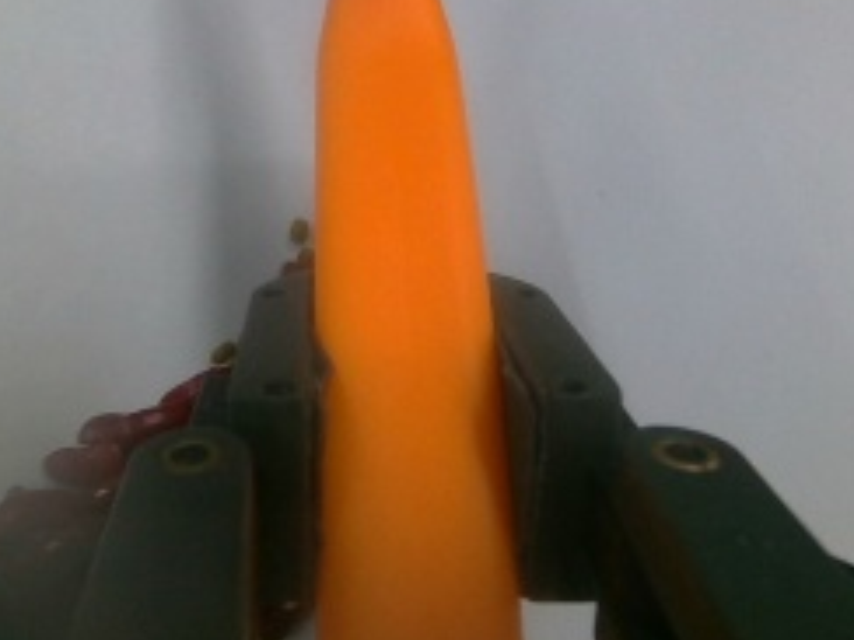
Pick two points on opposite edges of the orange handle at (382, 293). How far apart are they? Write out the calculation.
Physical size ≈ 2.0 cm
Opposite edges: (316, 294), (487, 293)
Apparent size = √((487 - 316)² + (294 - 293)²) = 171 px
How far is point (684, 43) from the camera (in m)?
0.217
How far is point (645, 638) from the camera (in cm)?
6.5
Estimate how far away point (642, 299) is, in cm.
17.6
